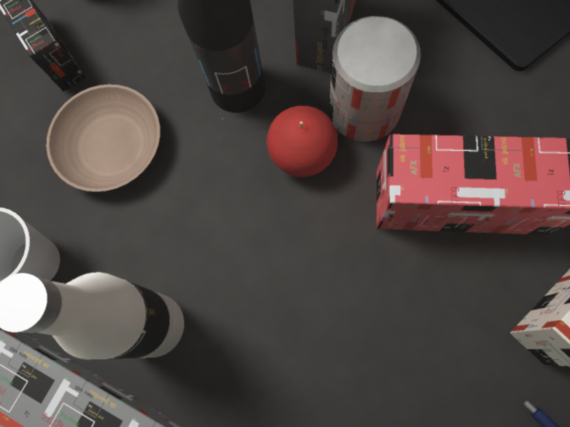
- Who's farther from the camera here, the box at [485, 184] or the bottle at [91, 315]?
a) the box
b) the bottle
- a
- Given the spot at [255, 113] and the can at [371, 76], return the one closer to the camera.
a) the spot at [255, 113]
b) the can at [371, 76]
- b
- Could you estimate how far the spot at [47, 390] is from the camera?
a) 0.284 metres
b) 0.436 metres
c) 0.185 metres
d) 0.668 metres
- b
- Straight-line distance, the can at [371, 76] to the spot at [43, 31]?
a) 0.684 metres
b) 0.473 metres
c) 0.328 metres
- c
